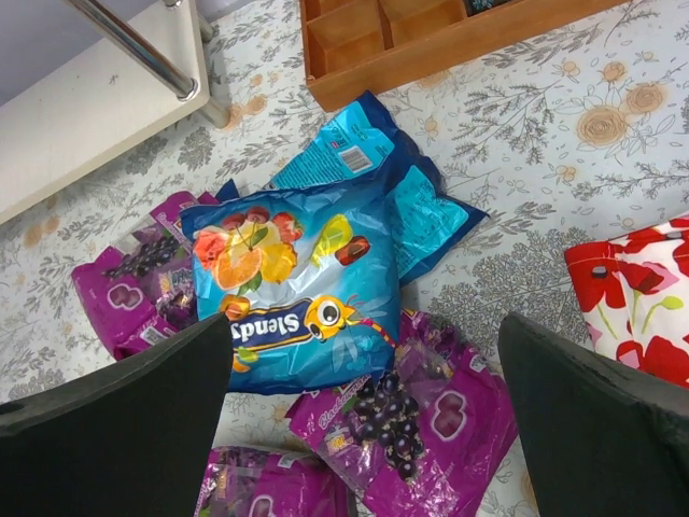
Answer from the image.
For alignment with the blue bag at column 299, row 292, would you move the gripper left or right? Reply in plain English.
Left, as far as I can tell.

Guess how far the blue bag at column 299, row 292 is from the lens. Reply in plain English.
Around 36.8 centimeters.

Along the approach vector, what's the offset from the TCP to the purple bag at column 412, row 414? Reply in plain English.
Close to 5.1 centimeters.

